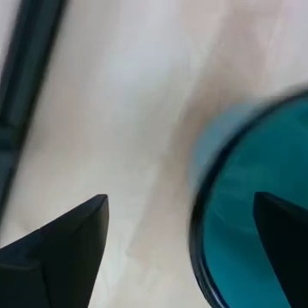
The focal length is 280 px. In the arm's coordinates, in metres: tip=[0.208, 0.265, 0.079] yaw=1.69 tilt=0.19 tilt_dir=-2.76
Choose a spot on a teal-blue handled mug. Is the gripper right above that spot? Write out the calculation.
Teal-blue handled mug: at (305, 188)
Spot straight below the gripper: (175, 164)
Gap right in the picture: about 0.087 m
Gap up in the picture: about -0.015 m
Picture right, in the arm's axes = (cos(yaw), sin(yaw)) = (cos(1.69), sin(1.69)) = (-0.119, 0.993)
Picture up, in the arm's axes = (-sin(yaw), cos(yaw)) = (-0.993, -0.119)
Move = gap right * picture right + gap up * picture up = 0.087 * (-0.119, 0.993) + (-0.015) * (-0.993, -0.119) = (0.005, 0.088) m
New position = tip + move = (0.208, 0.265) + (0.005, 0.088) = (0.213, 0.353) m
Distance to move = sqrt(0.005^2 + 0.088^2) = 0.088 m
Lined up (within 0.02 m)? 0.088 >= 0.02, so no
